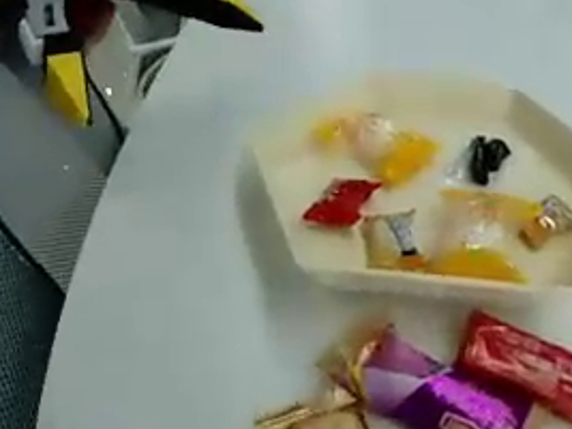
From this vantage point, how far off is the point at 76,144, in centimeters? roughly 35.0 cm
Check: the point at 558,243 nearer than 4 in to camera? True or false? false
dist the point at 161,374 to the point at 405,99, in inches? roughly 9.9 in
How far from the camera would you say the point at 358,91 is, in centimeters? roughly 31.7 cm
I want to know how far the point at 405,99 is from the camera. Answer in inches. roughly 12.6 in
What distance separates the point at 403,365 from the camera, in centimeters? roughly 15.3 cm
